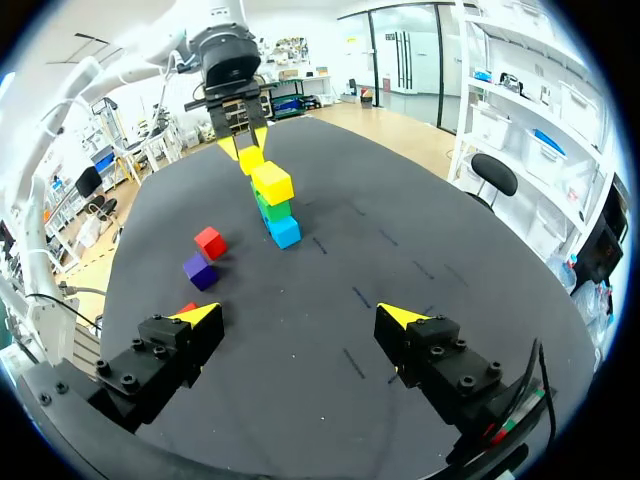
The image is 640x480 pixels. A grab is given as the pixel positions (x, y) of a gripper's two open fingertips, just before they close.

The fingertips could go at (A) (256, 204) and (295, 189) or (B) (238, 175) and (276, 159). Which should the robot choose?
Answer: A

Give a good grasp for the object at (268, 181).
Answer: [[243, 201], [296, 179]]

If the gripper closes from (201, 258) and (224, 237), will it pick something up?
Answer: Yes

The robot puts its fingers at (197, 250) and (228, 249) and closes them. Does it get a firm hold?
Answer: Yes

